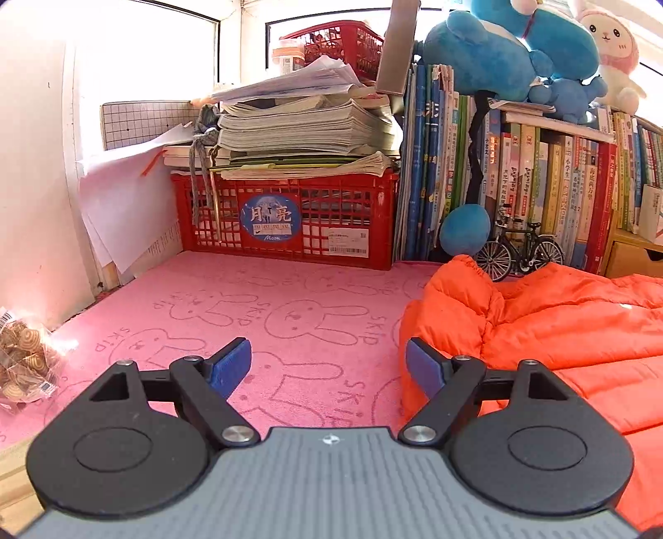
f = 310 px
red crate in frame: True.
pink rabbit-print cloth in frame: True.
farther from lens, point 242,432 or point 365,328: Point 365,328.
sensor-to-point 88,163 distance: 0.301 m.
